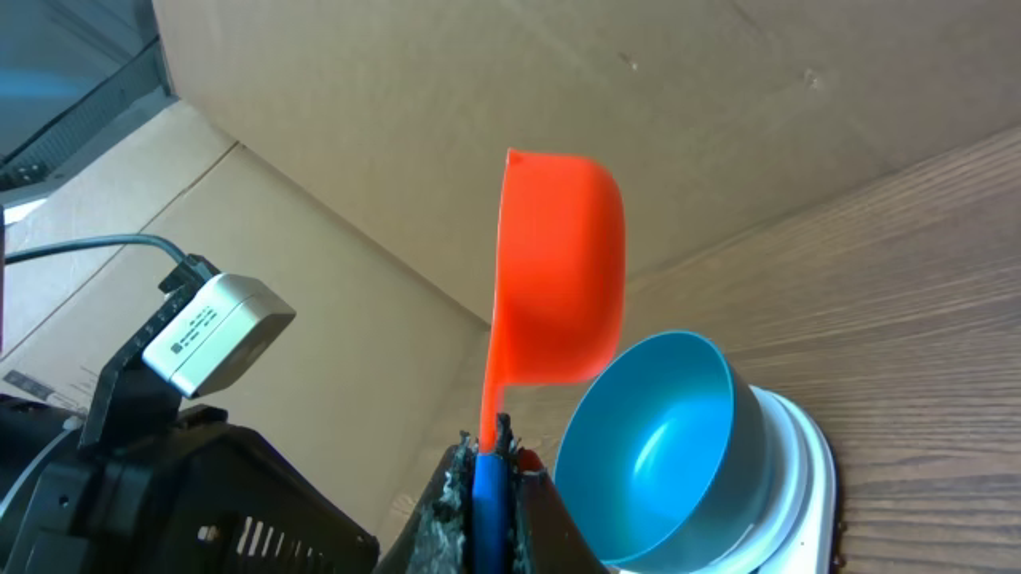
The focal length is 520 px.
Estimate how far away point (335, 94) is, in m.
0.67
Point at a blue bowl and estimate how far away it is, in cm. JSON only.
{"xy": [661, 475], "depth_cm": 39.7}
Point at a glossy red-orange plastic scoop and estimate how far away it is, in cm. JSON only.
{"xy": [559, 305], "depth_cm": 9.9}
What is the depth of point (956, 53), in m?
0.35
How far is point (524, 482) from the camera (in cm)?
7.7
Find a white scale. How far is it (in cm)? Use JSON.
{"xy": [785, 542], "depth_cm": 30.2}
